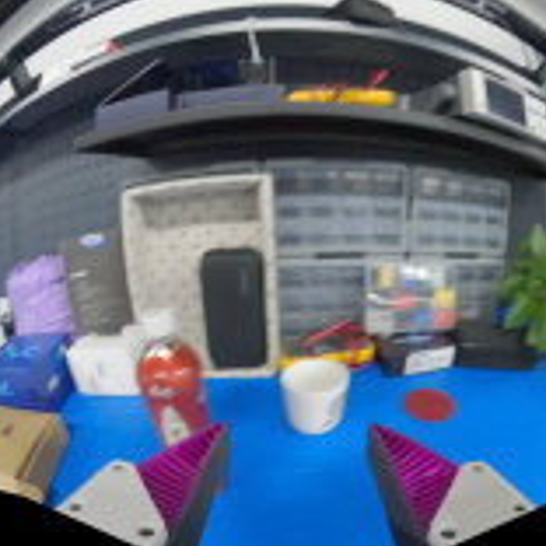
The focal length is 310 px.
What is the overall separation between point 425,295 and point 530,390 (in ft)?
0.966

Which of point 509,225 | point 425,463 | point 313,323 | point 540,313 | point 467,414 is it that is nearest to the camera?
point 425,463

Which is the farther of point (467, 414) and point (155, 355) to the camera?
point (467, 414)

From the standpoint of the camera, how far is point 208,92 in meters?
0.481

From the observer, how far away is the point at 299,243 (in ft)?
1.899

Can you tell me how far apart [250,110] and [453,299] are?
51.5cm

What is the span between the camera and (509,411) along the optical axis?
0.346 metres

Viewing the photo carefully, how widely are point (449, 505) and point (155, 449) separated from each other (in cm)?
41.5

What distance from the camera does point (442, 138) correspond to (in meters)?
0.491

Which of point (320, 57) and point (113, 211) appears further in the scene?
point (113, 211)

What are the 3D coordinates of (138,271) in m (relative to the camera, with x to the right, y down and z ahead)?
(-0.241, -0.008, 0.510)

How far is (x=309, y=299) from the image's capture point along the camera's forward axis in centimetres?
61.0

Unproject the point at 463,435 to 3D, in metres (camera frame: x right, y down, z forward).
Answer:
(0.271, 0.226, 0.326)

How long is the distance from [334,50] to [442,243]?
19.40 inches

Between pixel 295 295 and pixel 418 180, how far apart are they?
345 millimetres

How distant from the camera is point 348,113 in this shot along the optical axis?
395mm

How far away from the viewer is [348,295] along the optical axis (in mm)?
608

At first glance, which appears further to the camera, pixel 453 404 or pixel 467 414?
pixel 453 404

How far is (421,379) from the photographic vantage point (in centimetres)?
48.1

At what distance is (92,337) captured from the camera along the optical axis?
0.526 meters

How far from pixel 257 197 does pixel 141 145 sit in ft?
0.917

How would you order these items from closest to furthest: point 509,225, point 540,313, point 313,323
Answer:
1. point 540,313
2. point 313,323
3. point 509,225

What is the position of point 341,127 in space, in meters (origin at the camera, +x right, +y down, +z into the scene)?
(0.123, -0.279, 0.524)
